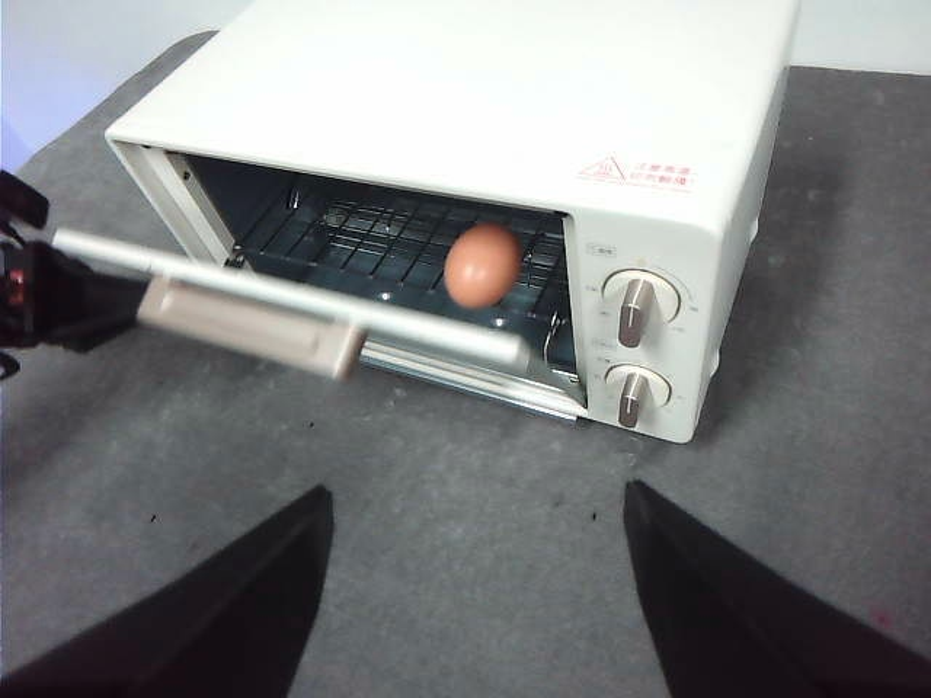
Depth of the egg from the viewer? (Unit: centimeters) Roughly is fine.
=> Depth: 39 centimetres.
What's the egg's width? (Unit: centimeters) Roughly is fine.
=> It's about 5 centimetres across.
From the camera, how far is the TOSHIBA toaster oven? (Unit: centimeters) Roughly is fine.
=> That's 34 centimetres.
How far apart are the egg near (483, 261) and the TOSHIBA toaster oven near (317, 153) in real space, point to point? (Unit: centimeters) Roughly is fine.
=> Around 11 centimetres, point to point.
